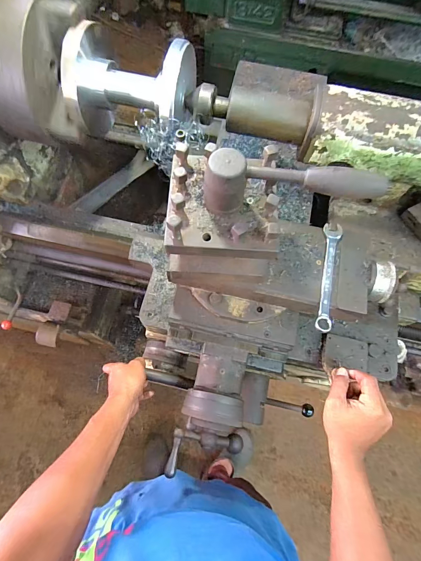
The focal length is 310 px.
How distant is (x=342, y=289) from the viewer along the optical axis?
481 millimetres

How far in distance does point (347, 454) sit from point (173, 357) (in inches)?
14.60

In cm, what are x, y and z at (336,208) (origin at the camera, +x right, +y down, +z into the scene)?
(25.7, -14.7, 63.3)

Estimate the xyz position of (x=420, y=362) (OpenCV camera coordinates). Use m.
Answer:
(0.898, 0.352, 1.334)

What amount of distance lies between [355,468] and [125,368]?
392mm

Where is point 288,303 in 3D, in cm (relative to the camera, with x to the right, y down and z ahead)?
(12.6, 3.7, 50.2)

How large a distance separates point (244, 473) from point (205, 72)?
2.199 metres

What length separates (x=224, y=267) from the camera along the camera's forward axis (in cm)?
45.5

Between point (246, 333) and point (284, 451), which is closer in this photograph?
point (246, 333)

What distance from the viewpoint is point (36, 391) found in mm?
1411

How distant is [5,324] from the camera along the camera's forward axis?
0.888m

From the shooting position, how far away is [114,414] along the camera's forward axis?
1.635ft

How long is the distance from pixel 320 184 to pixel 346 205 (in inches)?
14.03

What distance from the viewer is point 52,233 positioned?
688 mm

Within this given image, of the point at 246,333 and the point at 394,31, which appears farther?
the point at 394,31

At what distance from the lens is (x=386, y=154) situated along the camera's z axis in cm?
48.5

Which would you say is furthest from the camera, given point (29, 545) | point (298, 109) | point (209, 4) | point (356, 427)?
point (209, 4)

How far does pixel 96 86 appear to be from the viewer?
0.505 meters

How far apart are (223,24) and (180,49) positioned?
158.6 cm

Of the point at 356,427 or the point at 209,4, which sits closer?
the point at 356,427

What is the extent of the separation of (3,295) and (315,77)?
105.8cm

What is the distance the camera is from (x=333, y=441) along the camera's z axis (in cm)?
44.6

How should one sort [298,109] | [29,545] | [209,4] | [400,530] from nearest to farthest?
1. [29,545]
2. [298,109]
3. [400,530]
4. [209,4]
